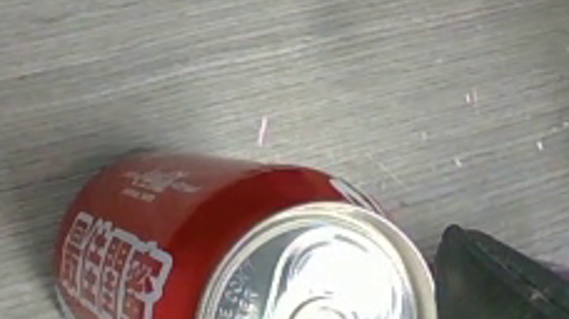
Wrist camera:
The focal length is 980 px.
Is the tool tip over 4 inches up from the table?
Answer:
Yes
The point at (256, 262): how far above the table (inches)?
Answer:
5
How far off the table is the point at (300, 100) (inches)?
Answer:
0
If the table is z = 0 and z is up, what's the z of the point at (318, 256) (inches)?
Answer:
5
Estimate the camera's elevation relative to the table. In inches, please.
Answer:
11
